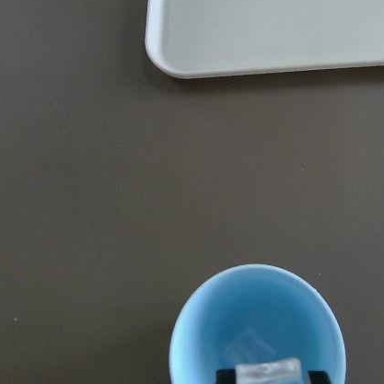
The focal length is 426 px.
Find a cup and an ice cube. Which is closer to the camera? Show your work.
Cup: pixel (203, 318), depth: about 21.8 cm
Ice cube: pixel (264, 369), depth: about 16.5 cm
Depths: 16.5 < 21.8
Closer to the camera: ice cube
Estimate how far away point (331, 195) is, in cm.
28.8
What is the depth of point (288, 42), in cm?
32.8
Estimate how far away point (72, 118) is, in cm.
33.1
